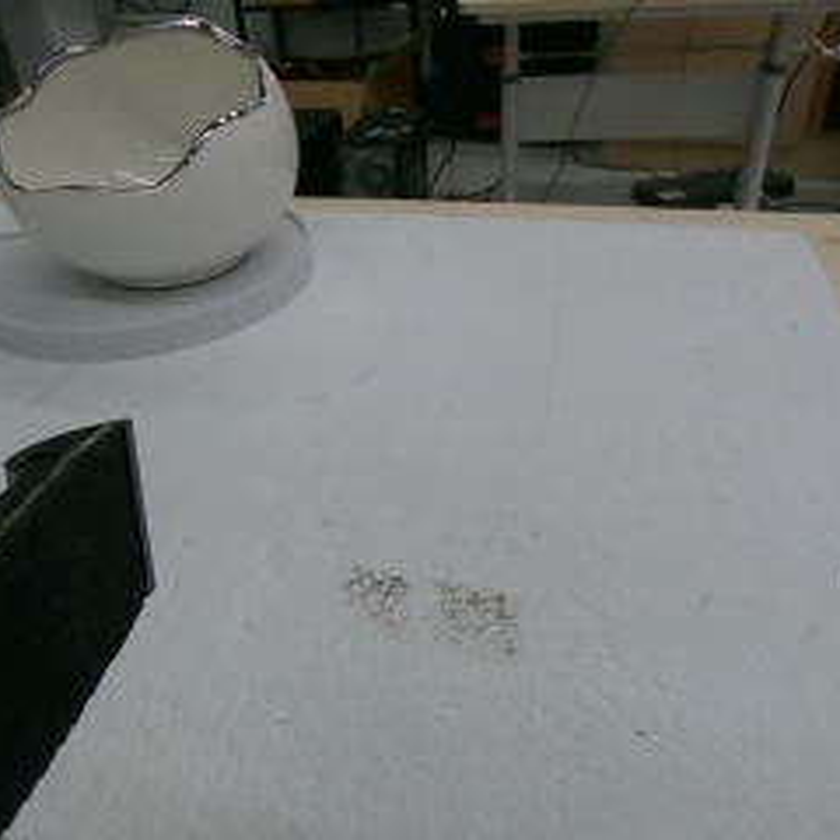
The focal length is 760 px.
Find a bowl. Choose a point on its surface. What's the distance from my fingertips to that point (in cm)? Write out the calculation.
Where the fingertips would meet: at (479, 463), depth ≈ 11.2 cm
Bowl: at (145, 138), depth ≈ 39.1 cm
Ahead = object depth − fingertip depth = 39.1 − 11.2 = 27.9 cm
Right of the fingertips ≈ -15.0 cm
Down from the fingertips ≈ -15.1 cm
Distance = √(ahead² + right² + down²) = √(27.9² + (-15.0)² + (-15.1)²) = 35.1 cm
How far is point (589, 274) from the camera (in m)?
0.381
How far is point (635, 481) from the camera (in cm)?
25.2
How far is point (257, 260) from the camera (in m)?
0.378
